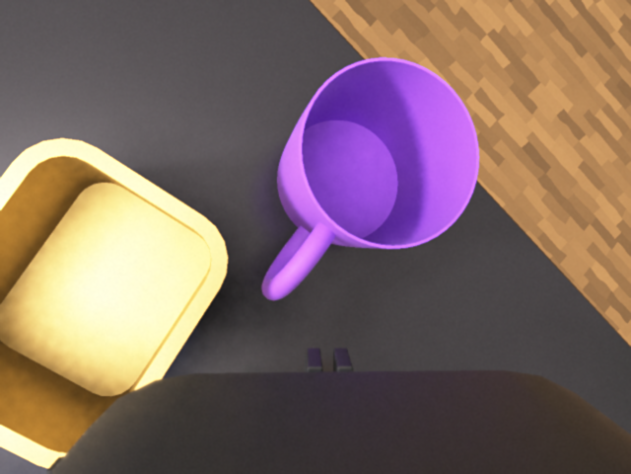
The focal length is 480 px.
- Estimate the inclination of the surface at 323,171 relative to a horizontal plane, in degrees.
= 0
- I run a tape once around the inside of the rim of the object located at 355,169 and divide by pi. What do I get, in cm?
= 7.8
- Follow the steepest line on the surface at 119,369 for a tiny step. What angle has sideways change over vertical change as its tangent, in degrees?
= 90
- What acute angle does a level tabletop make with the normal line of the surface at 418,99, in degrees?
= 1
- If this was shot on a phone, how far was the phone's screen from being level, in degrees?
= 13
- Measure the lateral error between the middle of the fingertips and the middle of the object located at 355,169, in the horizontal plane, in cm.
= 9.0
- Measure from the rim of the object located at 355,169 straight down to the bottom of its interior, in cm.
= 8.3
